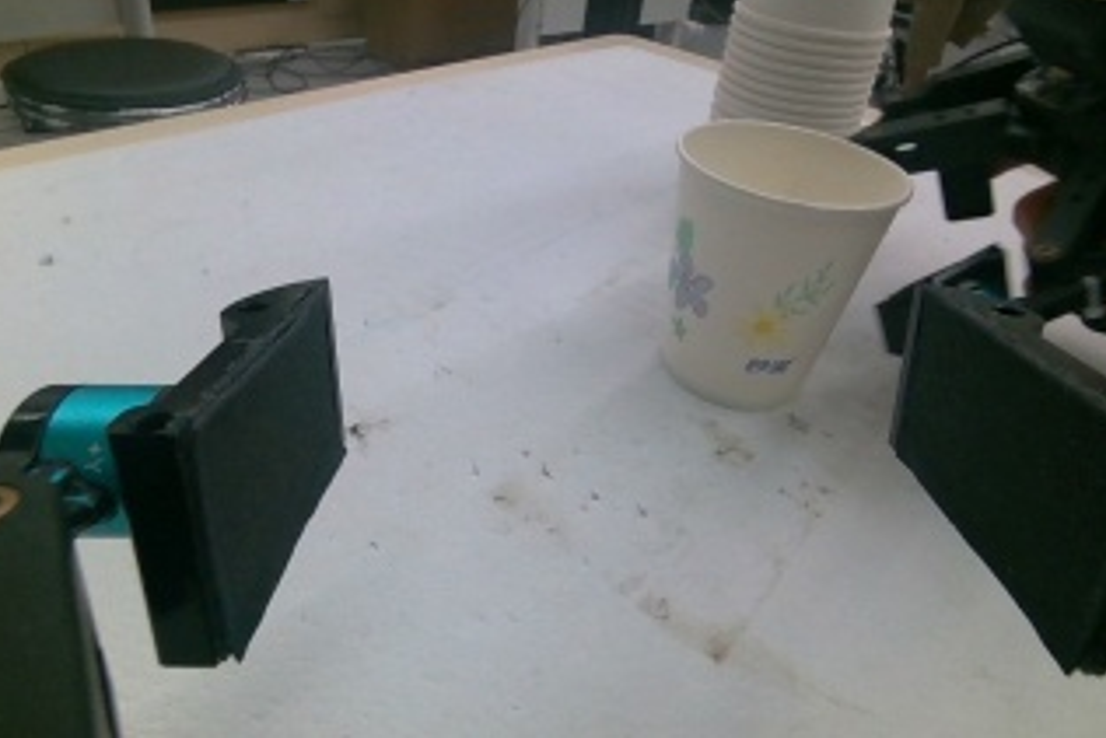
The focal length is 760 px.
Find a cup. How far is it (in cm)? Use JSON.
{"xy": [789, 239], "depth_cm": 22.0}
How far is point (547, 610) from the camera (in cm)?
18.7
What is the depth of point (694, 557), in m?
0.206
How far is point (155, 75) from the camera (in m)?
1.081
